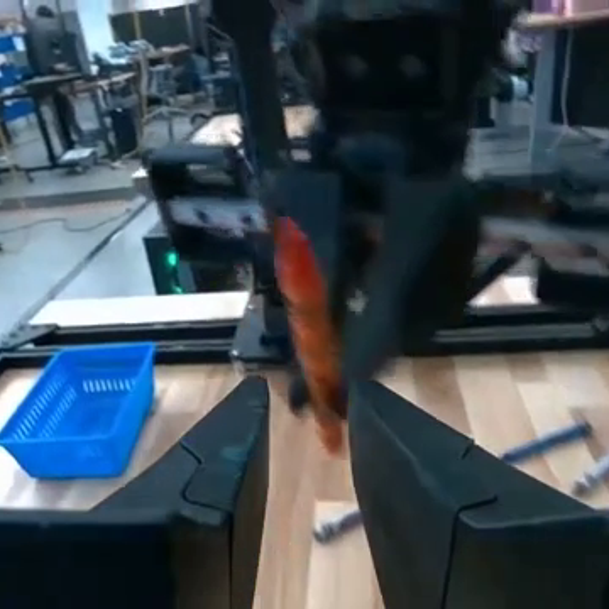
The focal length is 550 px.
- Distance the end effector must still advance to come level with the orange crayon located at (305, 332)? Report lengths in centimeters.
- 2.8 cm more.
